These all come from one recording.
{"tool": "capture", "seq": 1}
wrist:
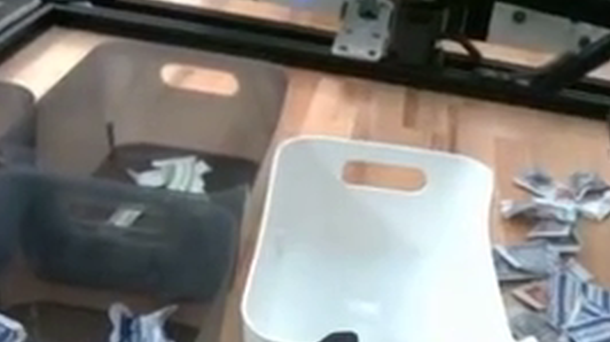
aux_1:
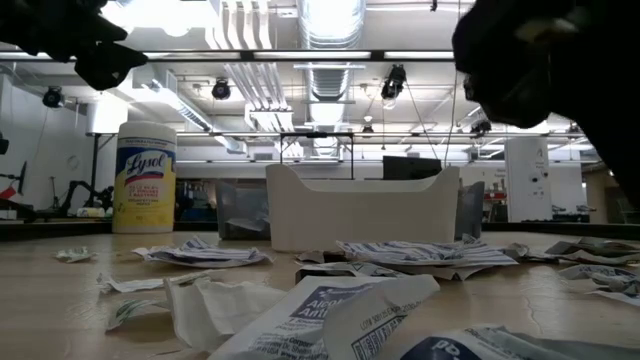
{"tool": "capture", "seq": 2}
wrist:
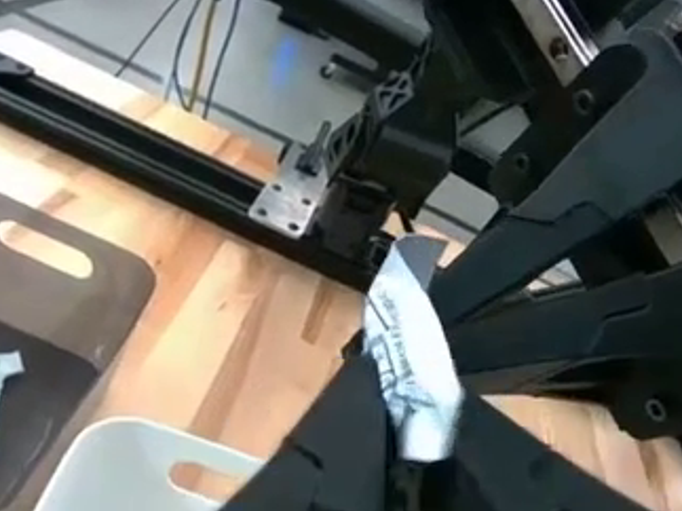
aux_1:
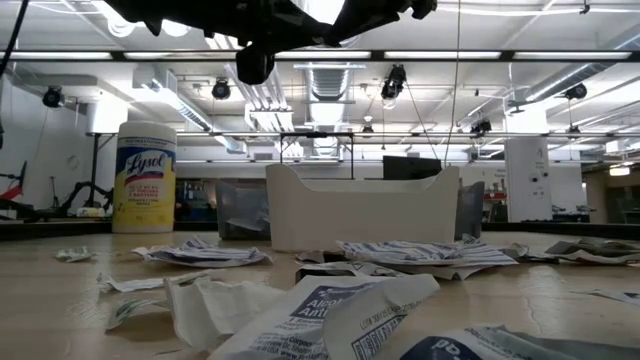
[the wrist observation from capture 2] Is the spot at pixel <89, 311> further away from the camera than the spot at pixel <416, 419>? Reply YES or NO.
YES
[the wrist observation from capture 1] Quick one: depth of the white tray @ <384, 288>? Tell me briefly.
0.425 metres.
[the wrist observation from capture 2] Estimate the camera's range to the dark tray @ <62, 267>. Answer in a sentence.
It's about 0.390 metres away.
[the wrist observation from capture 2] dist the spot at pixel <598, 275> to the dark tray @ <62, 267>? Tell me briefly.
About 0.327 metres apart.
